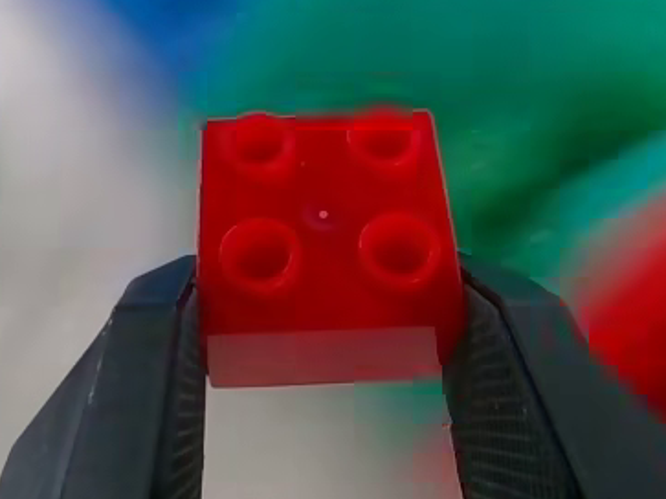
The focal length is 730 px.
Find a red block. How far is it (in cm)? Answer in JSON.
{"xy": [327, 246], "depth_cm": 8.8}
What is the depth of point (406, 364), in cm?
9.2
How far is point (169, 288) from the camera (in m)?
0.081
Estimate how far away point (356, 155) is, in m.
0.094
